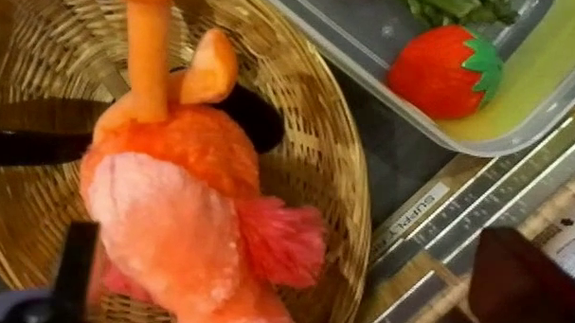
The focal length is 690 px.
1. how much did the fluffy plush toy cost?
can't tell from the photo
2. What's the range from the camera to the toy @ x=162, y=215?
27.3 centimetres.
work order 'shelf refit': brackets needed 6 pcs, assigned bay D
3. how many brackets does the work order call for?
the work order calls for 6 pcs of brackets.
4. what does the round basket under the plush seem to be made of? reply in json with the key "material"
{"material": "wicker"}
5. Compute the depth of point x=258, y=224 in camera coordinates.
29.0 centimetres.
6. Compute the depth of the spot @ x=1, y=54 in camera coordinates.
28.9 centimetres.
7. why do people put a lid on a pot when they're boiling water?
the lid keeps heat and steam in, so the water boils faster.
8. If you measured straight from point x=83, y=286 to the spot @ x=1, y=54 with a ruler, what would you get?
20.2 centimetres.
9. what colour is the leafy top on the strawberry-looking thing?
bright green
